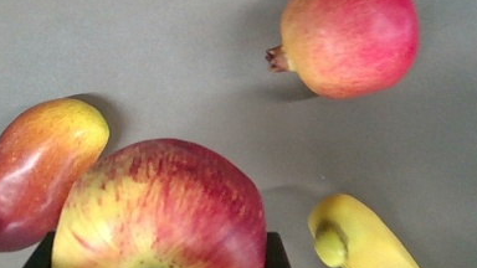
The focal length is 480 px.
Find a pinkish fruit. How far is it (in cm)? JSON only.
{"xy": [349, 31], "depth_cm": 25.1}
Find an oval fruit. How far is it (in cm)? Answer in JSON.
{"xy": [29, 174], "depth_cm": 29.4}
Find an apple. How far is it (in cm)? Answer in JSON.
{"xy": [159, 262], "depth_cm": 12.7}
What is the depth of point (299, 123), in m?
0.33
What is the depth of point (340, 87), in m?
0.27
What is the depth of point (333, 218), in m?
0.27
